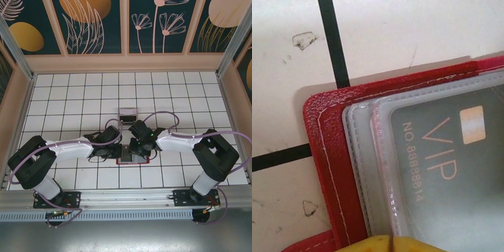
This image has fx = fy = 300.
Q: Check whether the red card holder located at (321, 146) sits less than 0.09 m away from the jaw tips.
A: Yep.
